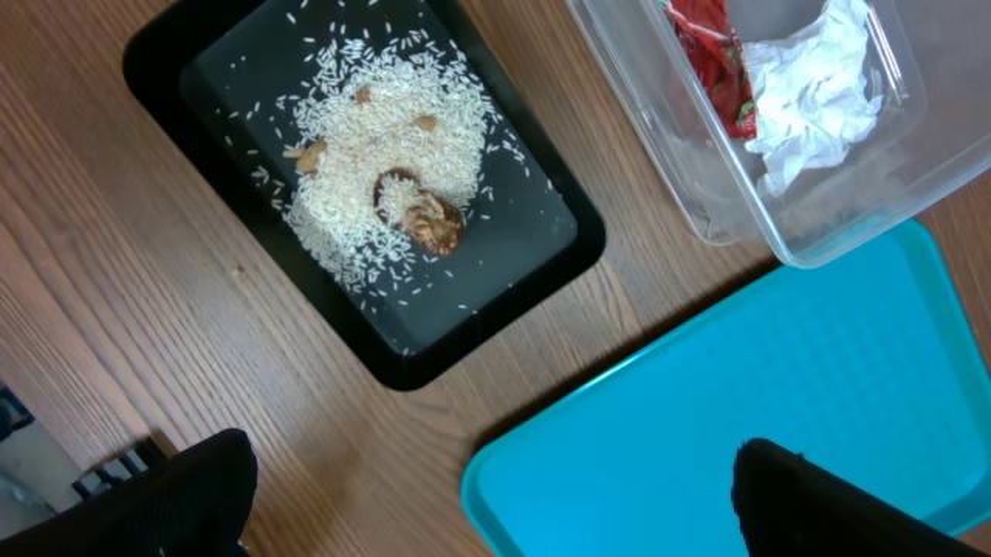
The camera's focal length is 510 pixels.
- Forward gap along the approach axis between gripper tips and the black tray at (214, 59) (centimeters)?
- Approximately 27.9 cm
- Where does the black tray at (214, 59) sit laterally compared with the fingertips (centimeters)?
- Left: 18.3 cm
- Compared with the jaws, is the teal tray at (827, 364) on the left or the right?
- Right
- Give the along-axis distance from the fingertip plane to the teal tray at (827, 364). Report lengths in centimeters.
- Approximately 26.4 cm
- To aim straight at the black tray at (214, 59), how far up or down in the gripper's own frame should the gripper travel (centimeters)?
- Up: 5.9 cm
